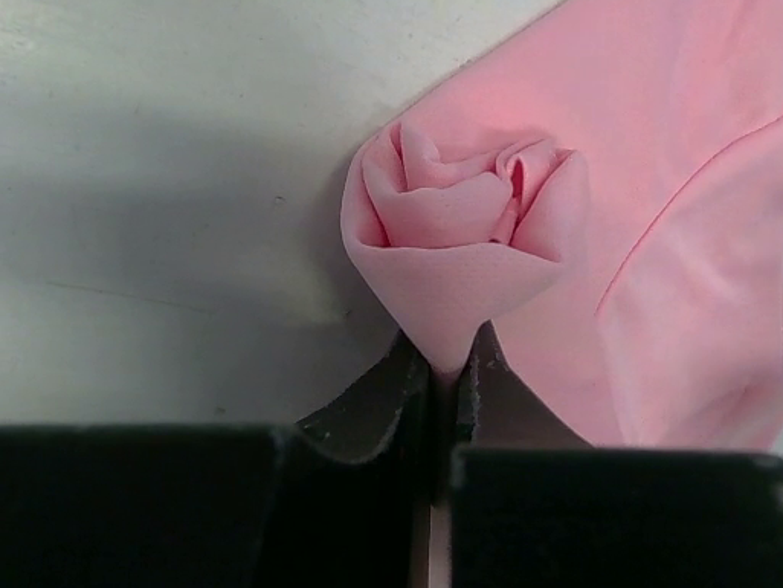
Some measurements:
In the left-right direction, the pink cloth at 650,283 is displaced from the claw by 6.6 cm to the right.
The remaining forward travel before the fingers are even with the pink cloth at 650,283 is 4.7 cm.
